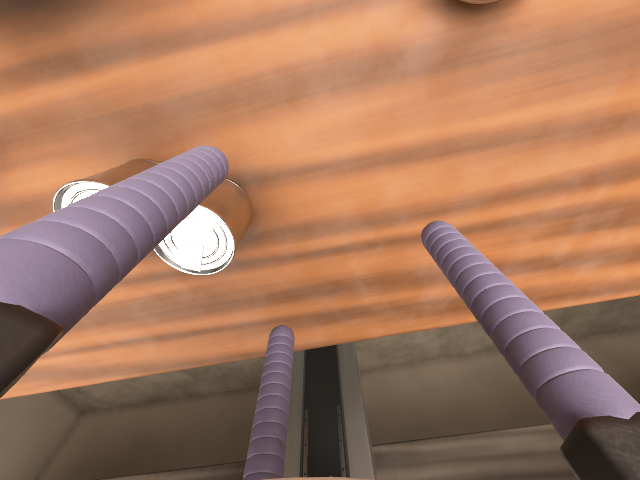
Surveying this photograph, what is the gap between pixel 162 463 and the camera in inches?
57.90

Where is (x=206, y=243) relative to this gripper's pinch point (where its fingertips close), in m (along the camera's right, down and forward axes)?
(-0.075, -0.004, 0.034)

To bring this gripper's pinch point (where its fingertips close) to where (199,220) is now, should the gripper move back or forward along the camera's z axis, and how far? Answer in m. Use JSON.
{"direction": "forward", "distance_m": 0.025}

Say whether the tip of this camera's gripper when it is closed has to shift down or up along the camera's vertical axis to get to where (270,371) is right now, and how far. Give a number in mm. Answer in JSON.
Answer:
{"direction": "down", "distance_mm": 66}

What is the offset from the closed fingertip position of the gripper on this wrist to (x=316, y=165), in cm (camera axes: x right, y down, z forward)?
(0.1, -6.7, 6.4)

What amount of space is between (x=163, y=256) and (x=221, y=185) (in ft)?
0.218

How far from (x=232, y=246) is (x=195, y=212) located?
0.107 feet

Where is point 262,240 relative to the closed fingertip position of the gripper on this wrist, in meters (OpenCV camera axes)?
(-0.051, -0.006, 0.098)

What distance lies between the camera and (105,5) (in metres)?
0.153

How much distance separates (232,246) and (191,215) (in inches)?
1.30

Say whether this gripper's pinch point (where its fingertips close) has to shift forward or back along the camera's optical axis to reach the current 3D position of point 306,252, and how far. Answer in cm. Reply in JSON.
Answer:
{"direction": "forward", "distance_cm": 10.6}

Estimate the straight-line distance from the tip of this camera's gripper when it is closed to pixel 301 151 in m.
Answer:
0.097

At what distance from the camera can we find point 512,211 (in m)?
0.229

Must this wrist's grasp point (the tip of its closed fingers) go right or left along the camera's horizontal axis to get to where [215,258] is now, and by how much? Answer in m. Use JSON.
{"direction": "left", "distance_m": 0.072}

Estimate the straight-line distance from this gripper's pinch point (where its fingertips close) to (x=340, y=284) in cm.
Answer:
13.7

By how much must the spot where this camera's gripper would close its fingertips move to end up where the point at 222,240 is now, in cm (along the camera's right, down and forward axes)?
(-6.4, -0.6, 3.3)

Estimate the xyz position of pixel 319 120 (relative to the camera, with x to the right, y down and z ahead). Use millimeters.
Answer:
(0, -90, 188)

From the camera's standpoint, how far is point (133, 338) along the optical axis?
11.99 inches

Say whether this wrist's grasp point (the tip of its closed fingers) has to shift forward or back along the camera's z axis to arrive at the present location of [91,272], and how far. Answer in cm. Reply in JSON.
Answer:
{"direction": "back", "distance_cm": 9.9}

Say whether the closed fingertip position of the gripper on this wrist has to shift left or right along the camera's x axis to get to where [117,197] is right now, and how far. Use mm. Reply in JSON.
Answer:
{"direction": "left", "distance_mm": 40}
